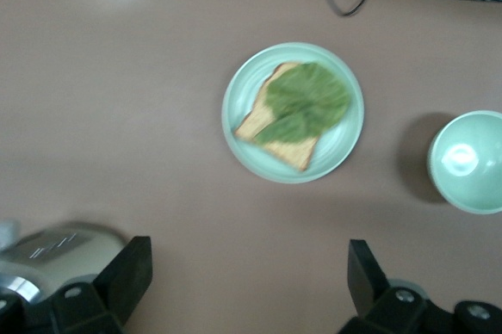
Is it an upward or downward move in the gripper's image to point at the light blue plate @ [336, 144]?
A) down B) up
B
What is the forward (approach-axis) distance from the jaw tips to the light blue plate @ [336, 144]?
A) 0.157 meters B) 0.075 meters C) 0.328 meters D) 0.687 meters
C
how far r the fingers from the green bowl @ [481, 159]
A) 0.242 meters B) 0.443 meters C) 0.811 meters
B
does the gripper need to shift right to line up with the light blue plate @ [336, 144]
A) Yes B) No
A
